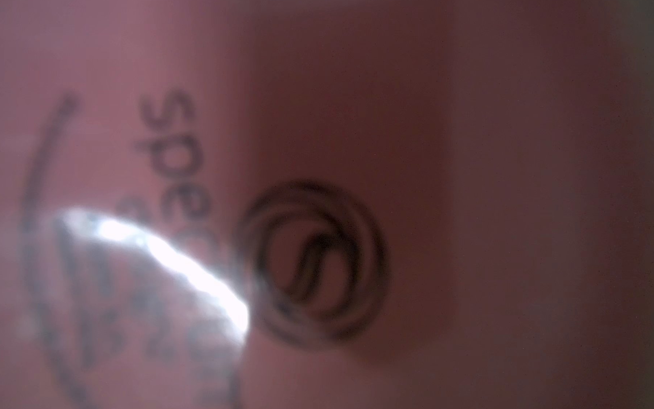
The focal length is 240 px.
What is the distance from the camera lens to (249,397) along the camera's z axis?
3.1 centimetres

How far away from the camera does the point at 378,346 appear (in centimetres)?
3.2

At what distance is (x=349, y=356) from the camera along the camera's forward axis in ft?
0.103

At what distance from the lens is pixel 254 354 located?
0.104ft

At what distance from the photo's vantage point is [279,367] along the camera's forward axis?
31mm
